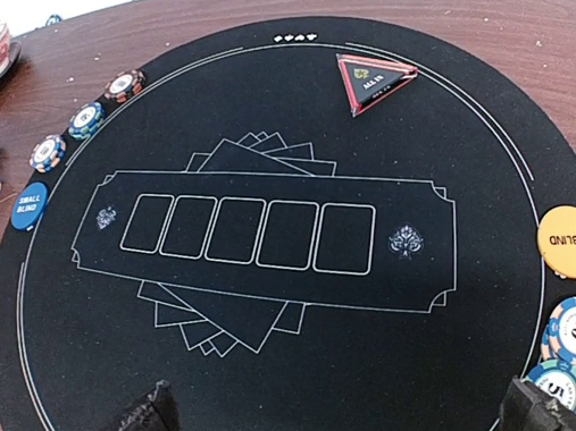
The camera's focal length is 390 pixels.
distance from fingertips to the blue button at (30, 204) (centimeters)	33.7
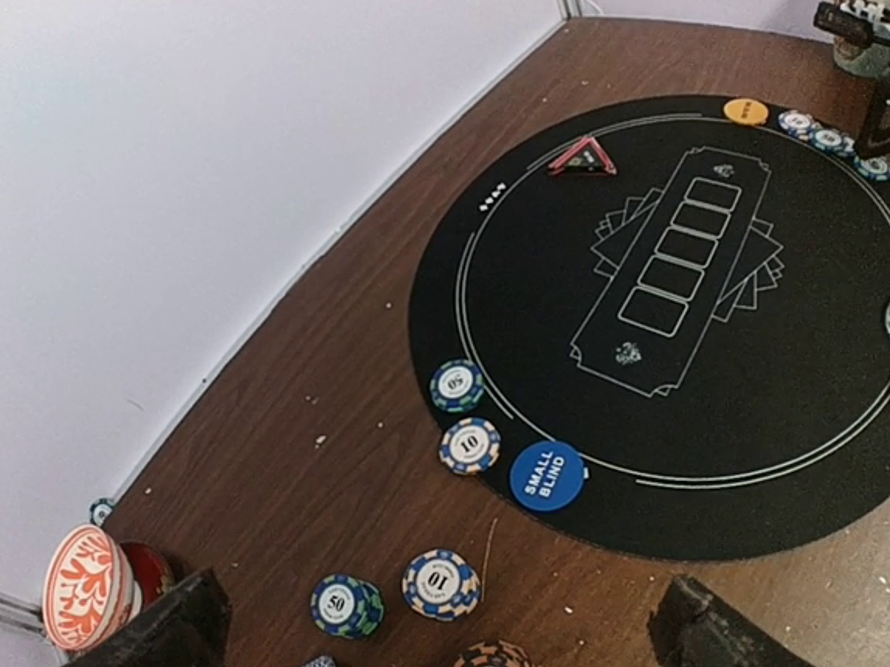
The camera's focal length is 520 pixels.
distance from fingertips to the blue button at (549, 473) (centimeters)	24.1
